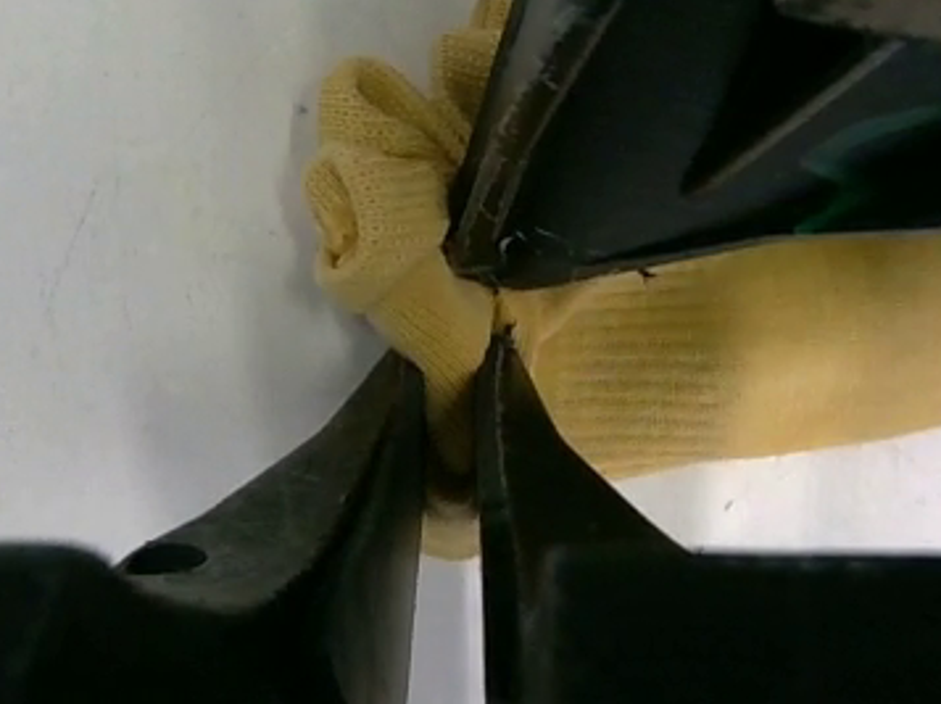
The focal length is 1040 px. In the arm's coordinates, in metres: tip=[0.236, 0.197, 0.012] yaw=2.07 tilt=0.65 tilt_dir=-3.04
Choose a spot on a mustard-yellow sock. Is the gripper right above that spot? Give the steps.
Mustard-yellow sock: pixel (770, 349)
Going straight down, the gripper lands at: (453, 368)
Offset right in the image ≈ 0.046 m
Offset up in the image ≈ 0.001 m
Image right, in the arm's axes = (cos(yaw), sin(yaw)) = (cos(2.07), sin(2.07)) = (-0.479, 0.878)
Image up, in the arm's axes = (-sin(yaw), cos(yaw)) = (-0.878, -0.479)
Move = offset right × image right + offset up × image up = 0.046 × (-0.479, 0.878) + 0.001 × (-0.878, -0.479) = (-0.023, 0.040) m
New position = tip + move = (0.236, 0.197) + (-0.023, 0.040) = (0.213, 0.237) m
Distance to move = √((-0.023)² + 0.040²) = 0.046 m
Lined up (within 0.02 m)? 0.046 ≥ 0.02, so no
